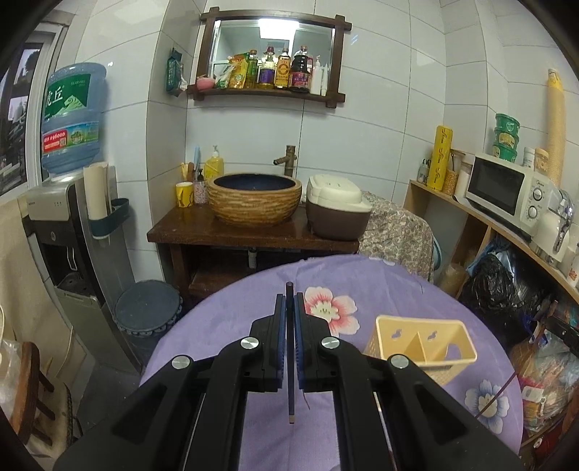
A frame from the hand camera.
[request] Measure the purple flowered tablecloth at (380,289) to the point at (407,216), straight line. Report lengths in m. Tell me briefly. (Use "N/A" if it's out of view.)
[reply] 0.403 meters
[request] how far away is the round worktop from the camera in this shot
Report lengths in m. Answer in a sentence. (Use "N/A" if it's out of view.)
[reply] N/A
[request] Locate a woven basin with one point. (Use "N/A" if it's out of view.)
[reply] (253,199)
